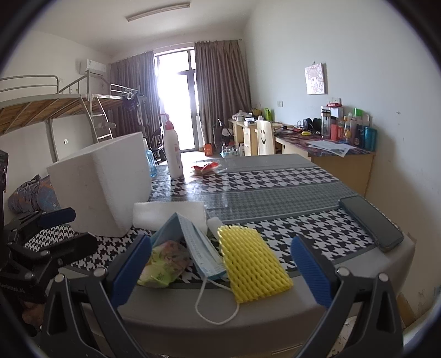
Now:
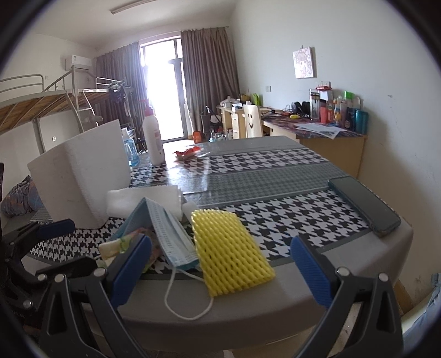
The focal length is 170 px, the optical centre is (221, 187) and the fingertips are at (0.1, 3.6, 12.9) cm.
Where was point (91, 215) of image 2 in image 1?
[114, 224]
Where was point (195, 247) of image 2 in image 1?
[223, 259]
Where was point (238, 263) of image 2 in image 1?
[262, 274]
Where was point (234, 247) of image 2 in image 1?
[258, 260]
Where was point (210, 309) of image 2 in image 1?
[236, 314]
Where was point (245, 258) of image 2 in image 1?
[268, 269]
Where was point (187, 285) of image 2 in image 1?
[215, 293]
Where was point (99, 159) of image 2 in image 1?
[123, 170]
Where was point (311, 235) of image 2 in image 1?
[323, 250]
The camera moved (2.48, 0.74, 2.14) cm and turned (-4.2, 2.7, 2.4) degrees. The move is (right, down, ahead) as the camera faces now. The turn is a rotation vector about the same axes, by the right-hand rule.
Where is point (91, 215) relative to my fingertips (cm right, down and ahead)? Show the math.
Match in image 1: (114, 224)
Lens distortion: too large to triangulate
Depth by eye ≈ 21.8 cm
Right of the camera ≈ -21.5 cm
Down from the camera ≈ 4.6 cm
Offset = (right, down, depth) − fingertips = (-21.5, 4.6, 21.8) − (0.1, 3.6, 12.9) = (-21.6, 1.0, 8.9) cm
Between the fingers? no
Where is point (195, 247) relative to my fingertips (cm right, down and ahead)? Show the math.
Match in image 1: (223, 259)
Lens distortion: too large to triangulate
Depth by eye ≈ 18.1 cm
Right of the camera ≈ -2.9 cm
Down from the camera ≈ 6.7 cm
Offset = (right, down, depth) − fingertips = (-2.9, 6.7, 18.1) − (0.1, 3.6, 12.9) = (-3.0, 3.1, 5.2) cm
Between the fingers? no
